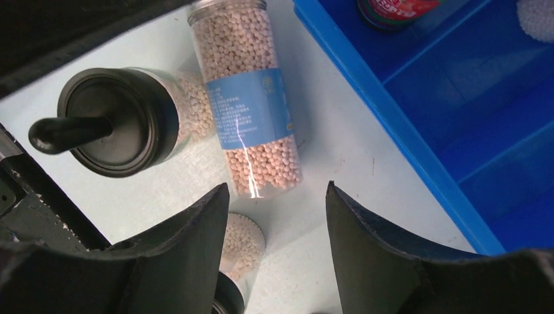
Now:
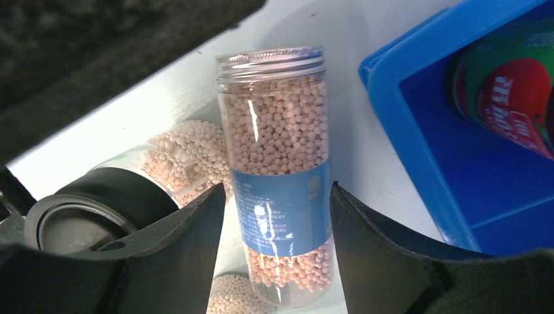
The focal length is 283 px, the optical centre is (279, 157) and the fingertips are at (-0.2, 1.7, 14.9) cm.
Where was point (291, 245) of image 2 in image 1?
[257, 136]
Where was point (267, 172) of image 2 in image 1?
[230, 73]
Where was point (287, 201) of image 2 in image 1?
[248, 95]
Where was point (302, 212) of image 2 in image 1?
[261, 103]
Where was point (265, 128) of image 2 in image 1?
[224, 40]
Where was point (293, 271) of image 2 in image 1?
[266, 170]
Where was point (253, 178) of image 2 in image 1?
[220, 81]
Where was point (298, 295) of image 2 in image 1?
[273, 191]
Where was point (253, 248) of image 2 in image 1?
[228, 148]
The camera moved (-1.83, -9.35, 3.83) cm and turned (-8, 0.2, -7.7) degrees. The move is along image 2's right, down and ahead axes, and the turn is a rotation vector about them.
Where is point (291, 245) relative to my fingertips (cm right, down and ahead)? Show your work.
Same point in image 1: (257, 136)
Lens distortion: small
Corrected for the turn = (257, 136) rotated by (8, -0.2, 7.7) degrees = (261, 93)
Disparity in y = 93 - 245 = -152 px
Pixels from centre = 93 - 157 = -64 px
Depth = (focal length * move down - pixels from centre * move ahead) / disparity = (283 * (-9.35) - (-64) * 3.83) / (-152) = (-2646.05 - (-245.12)) / (-152) = -2400.93 / (-152) = 15.8 cm
Right of the camera = (x - centre x) * depth / focal length = (291 - 279) * 15.8 / 283 = 0.7 cm
Down from the camera = (y - centre y) * depth / focal length = (245 - 157) * 15.8 / 283 = 4.9 cm
Offset = (right, down, depth) - fingertips = (0.7, 4.9, 15.8) - (-0.2, 1.7, 14.9) = (0.9, 3.2, 0.9) cm
Between the fingers? no
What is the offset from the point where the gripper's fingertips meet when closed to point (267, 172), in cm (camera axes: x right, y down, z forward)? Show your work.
Same point in image 1: (230, 73)
Lens distortion: small
Corrected for the turn = (230, 73) rotated by (8, -0.2, 7.7) degrees = (241, 22)
Disparity in y = 22 - 172 = -150 px
Pixels from centre = 22 - 157 = -135 px
Depth = (focal length * move down - pixels from centre * move ahead) / disparity = (283 * (-9.35) - (-135) * 3.83) / (-150) = (-2646.05 - (-517.05)) / (-150) = -2129 / (-150) = 14.2 cm
Right of the camera = (x - centre x) * depth / focal length = (267 - 279) * 14.2 / 283 = -0.6 cm
Down from the camera = (y - centre y) * depth / focal length = (172 - 157) * 14.2 / 283 = 0.8 cm
Offset = (right, down, depth) - fingertips = (-0.6, 0.8, 14.2) - (-0.2, 1.7, 14.9) = (-0.4, -0.9, -0.7) cm
Between the fingers? maybe
